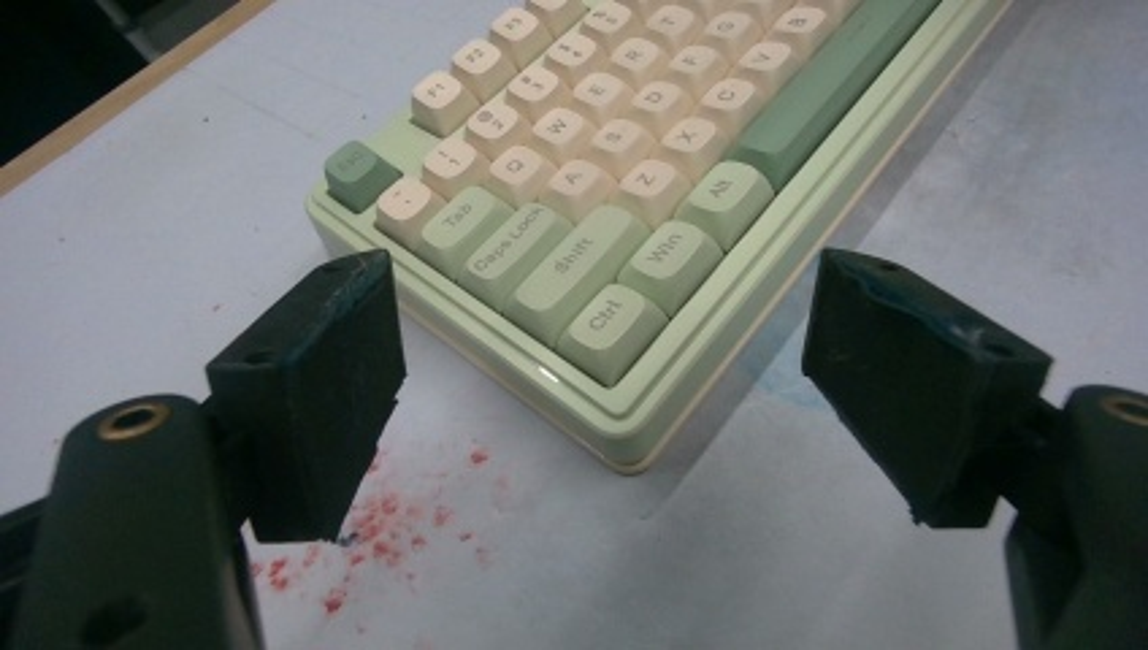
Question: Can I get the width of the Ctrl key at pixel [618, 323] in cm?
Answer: 2.2 centimeters.

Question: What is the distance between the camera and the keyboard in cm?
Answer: 16.6 centimeters.

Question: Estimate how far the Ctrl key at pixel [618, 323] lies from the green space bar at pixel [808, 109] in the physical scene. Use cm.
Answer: 8.3 centimeters.

